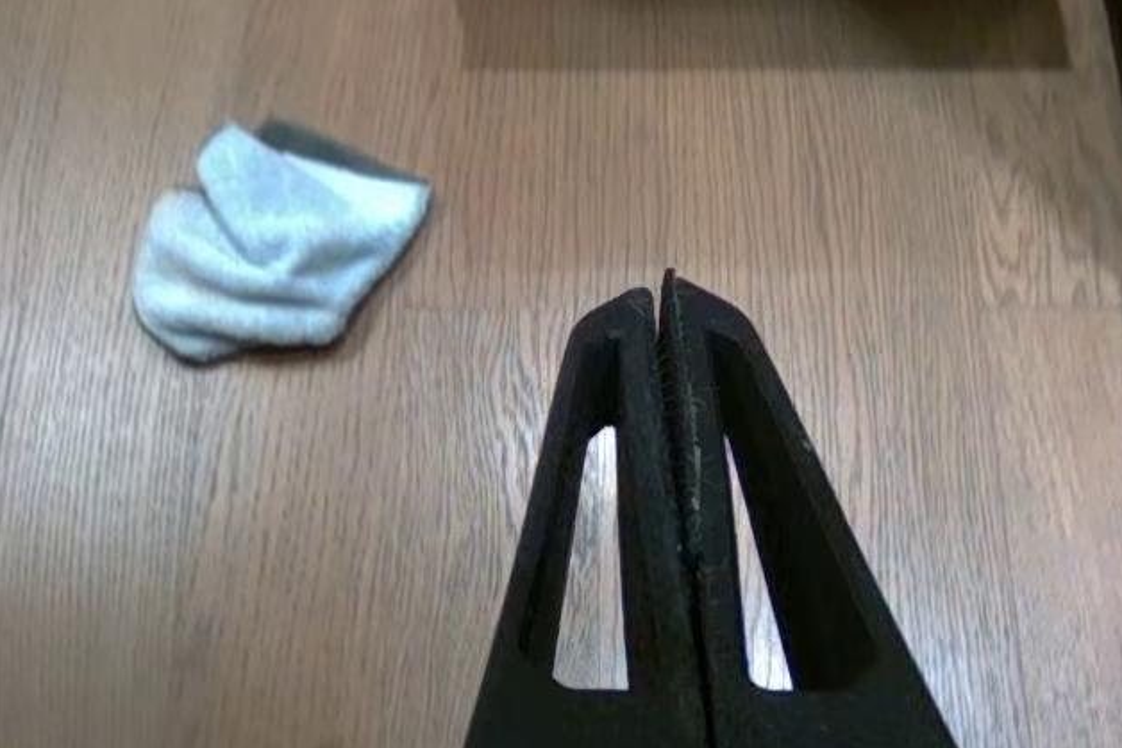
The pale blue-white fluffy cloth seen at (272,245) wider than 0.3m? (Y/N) N
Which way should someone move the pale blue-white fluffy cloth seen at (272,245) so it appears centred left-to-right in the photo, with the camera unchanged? right
